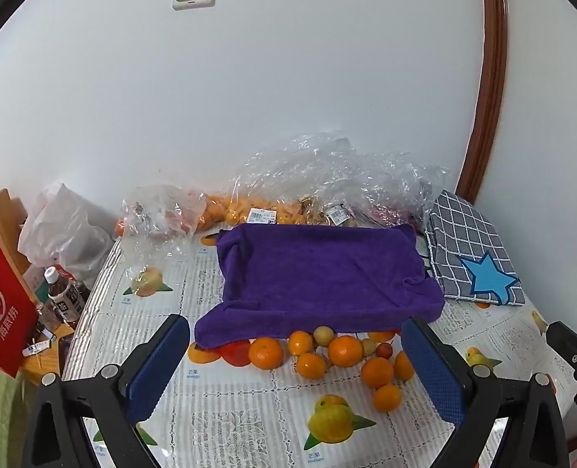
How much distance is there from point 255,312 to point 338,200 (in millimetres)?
326

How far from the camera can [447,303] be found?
0.377 metres

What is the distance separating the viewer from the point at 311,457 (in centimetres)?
18.6

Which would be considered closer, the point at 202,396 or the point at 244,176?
the point at 202,396

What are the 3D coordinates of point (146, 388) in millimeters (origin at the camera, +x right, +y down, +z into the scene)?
(-47, 50, 63)

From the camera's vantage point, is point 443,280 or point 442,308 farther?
point 443,280

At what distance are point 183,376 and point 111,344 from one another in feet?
0.412

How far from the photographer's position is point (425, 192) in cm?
48.1

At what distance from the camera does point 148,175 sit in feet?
1.767

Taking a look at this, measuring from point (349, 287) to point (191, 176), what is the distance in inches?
16.92

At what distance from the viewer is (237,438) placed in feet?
0.653

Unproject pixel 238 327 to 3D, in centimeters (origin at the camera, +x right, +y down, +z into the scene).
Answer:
(-6.4, 12.0, 30.6)

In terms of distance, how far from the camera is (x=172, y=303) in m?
0.350

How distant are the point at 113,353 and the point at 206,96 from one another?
1.670 feet

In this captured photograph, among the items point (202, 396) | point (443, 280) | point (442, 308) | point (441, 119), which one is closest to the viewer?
point (202, 396)

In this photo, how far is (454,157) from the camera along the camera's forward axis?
645mm

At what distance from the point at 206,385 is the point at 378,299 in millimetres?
285

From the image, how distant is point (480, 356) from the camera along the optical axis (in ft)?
0.922

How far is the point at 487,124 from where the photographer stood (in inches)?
21.25

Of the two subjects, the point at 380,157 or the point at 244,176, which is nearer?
the point at 380,157

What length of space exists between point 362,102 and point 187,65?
407 millimetres

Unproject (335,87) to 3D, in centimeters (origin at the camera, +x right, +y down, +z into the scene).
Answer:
(10.4, -33.7, 50.4)

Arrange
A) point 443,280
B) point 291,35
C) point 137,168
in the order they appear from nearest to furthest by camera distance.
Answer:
point 443,280
point 291,35
point 137,168
